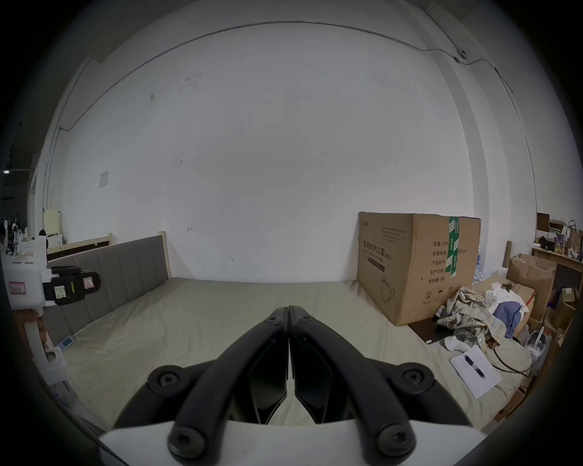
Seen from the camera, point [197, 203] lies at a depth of 1.158 meters.
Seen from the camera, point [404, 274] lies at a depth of 0.613 meters.
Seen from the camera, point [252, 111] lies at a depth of 1.075 meters.
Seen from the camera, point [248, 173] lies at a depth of 1.135 meters.
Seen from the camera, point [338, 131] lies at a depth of 1.090 meters.
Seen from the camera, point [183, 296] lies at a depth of 0.892 meters.
